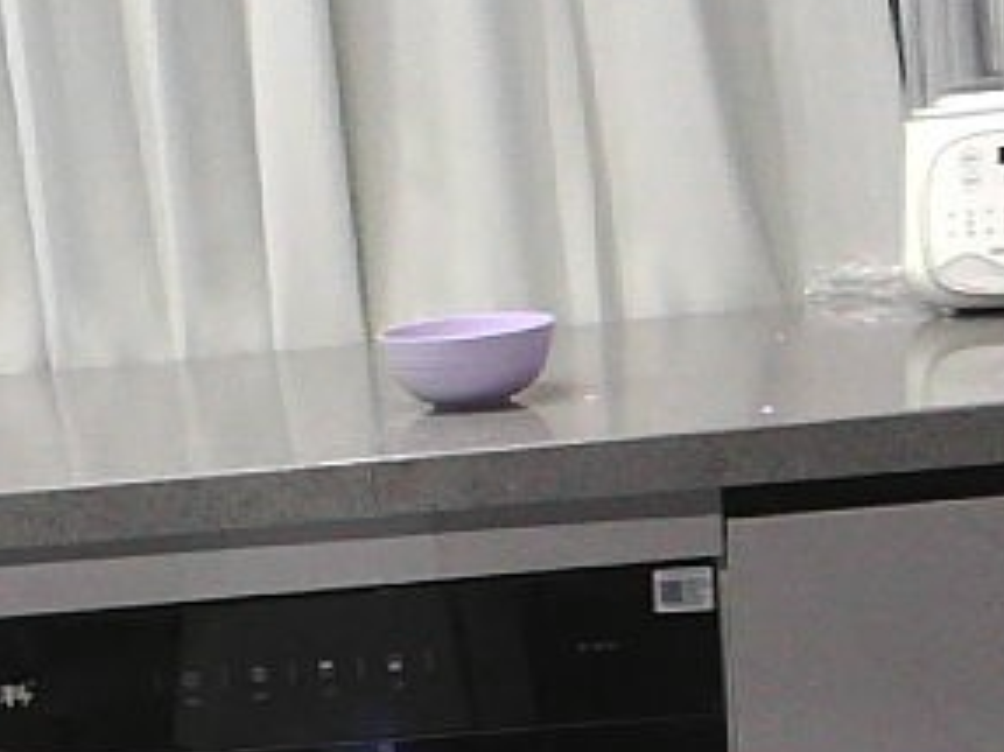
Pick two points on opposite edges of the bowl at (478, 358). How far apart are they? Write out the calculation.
Physical size ≈ 11.6 cm
Edge pixels: (388, 369), (548, 351)
Apparent size = √((548 - 388)² + (369 - 351)²) = 161 px
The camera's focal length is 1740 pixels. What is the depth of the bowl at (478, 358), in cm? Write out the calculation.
Depth = focal length · physical size / apparent size = 1740 · 11.6 / 161 = 125.4 cm
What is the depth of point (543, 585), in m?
1.154
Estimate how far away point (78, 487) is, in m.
1.134
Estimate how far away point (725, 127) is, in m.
1.656
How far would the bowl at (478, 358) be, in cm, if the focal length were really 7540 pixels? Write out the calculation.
Depth = focal length · physical size / apparent size = 7540 · 11.6 / 161 = 543.3 cm
